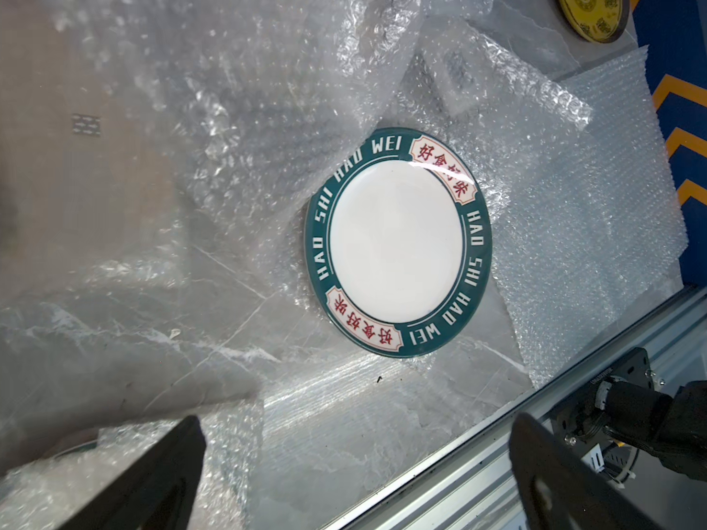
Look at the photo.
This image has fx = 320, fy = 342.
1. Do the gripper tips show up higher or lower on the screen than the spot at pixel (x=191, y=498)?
In the shot, the gripper tips appear higher than the spot at pixel (x=191, y=498).
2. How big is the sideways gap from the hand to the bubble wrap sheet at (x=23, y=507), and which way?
Roughly 0.197 metres left for the bubble wrap sheet at (x=23, y=507).
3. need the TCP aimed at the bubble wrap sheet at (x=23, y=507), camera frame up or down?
Go down to aim at the bubble wrap sheet at (x=23, y=507).
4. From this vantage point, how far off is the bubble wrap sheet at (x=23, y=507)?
0.188 metres or so.
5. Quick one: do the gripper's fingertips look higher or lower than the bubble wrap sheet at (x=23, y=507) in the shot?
The gripper's fingertips are higher in the shot.
